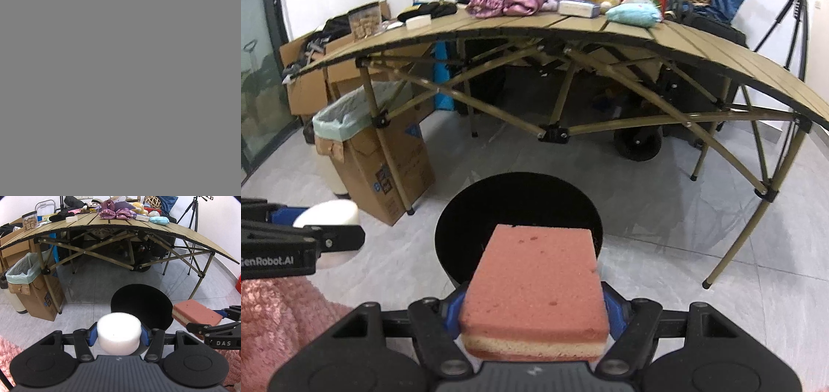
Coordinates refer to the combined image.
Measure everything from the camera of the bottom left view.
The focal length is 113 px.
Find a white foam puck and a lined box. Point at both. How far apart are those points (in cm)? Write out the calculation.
White foam puck: pixel (119, 331), depth ≈ 11.4 cm
Lined box: pixel (30, 286), depth ≈ 36.9 cm
Offset across the image ≈ 39.2 cm
Depth offset = 36.9 - 11.4 = 25.5 cm
Distance = √(offset across the image² + depth offset²) = √(39.2² + 25.5²) = 46.8 cm
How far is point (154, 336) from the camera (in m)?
0.092
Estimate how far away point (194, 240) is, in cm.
28.0
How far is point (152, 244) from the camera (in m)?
0.829
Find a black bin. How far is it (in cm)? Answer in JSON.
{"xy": [141, 304], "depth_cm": 48.9}
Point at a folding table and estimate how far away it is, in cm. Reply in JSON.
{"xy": [120, 226], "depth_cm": 25.6}
